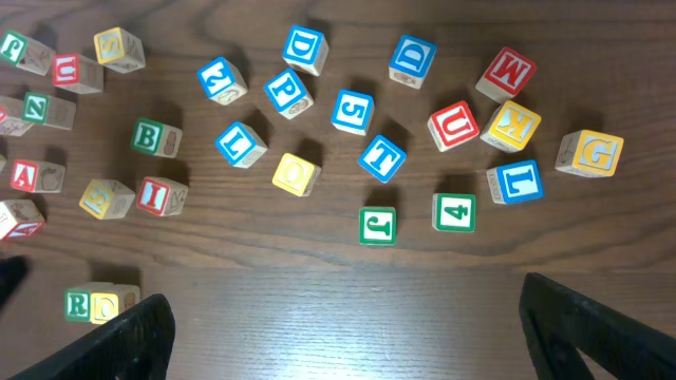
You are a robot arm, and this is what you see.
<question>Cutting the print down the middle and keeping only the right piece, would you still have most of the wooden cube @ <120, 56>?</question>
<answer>no</answer>
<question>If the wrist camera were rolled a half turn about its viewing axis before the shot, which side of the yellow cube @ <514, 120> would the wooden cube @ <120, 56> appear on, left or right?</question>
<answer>right</answer>
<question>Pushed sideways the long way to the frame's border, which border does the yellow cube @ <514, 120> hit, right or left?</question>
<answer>left</answer>
